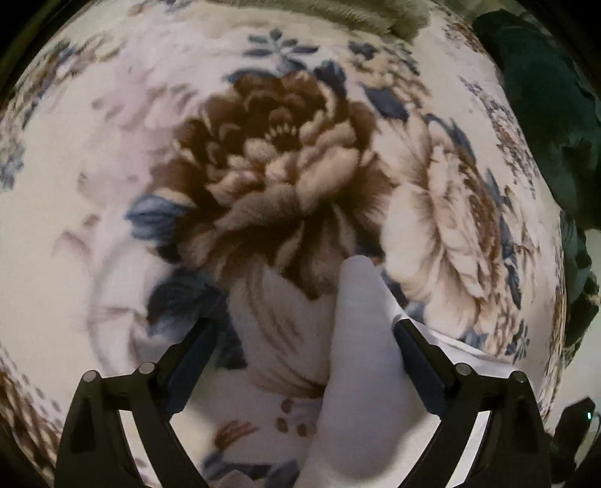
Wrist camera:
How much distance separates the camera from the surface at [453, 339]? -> 5.3 in
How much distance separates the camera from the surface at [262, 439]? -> 3.9 in
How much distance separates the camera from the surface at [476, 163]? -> 7.1 in
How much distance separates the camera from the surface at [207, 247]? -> 4.2 in
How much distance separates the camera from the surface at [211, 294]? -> 4.1 in
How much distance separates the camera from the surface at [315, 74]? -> 5.3 in
